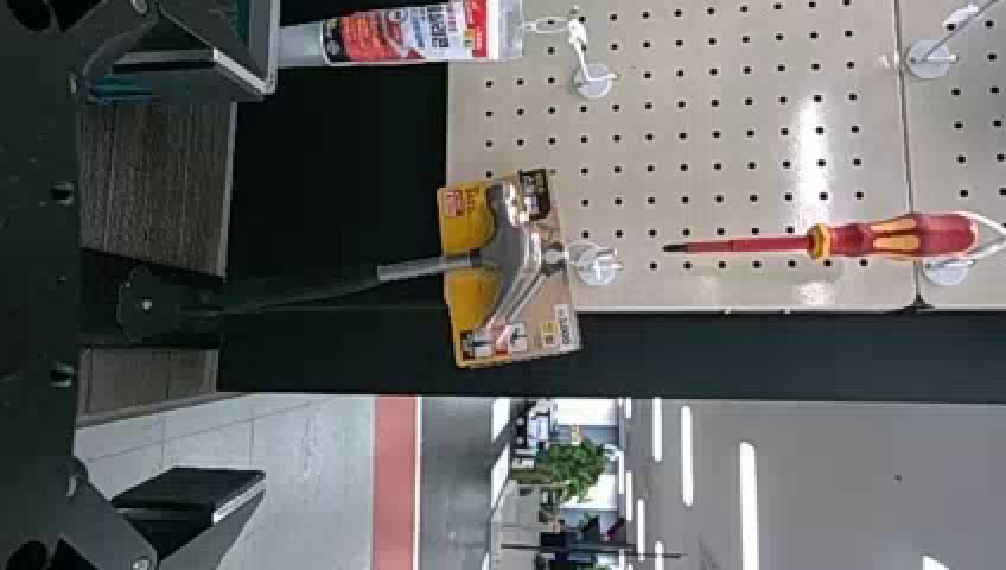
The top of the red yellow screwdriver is 63 centimeters above the shelf.
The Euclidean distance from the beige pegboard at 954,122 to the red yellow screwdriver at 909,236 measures 18 centimeters.
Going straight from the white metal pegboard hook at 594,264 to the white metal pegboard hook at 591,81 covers 17 centimeters.
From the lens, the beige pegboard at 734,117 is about 45 centimeters away.
